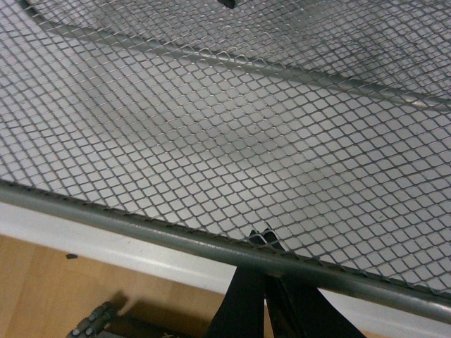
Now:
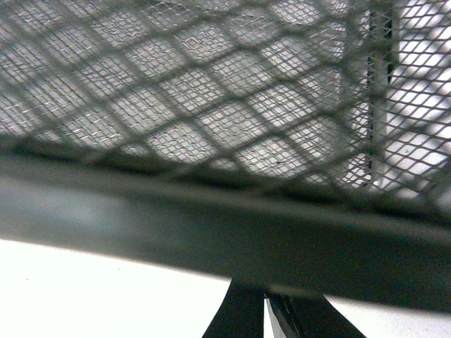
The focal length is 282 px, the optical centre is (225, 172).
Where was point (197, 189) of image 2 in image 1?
moved
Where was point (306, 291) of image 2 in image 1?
on the gripper
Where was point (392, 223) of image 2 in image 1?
on the gripper
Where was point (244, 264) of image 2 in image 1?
on the gripper
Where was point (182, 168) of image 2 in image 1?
moved
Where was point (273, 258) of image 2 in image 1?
on the gripper
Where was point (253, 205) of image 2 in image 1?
moved
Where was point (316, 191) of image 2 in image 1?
on the gripper
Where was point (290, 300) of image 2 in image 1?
on the gripper
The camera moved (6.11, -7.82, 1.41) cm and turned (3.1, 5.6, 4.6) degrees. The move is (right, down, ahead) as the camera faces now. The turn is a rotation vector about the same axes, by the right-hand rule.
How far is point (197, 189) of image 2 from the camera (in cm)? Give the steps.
In image 1: it moved, so can't triangulate
Depth ≈ 6.0 cm
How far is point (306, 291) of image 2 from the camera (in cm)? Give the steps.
In image 1: it moves with the camera, so can't triangulate
Depth ≈ 6.3 cm
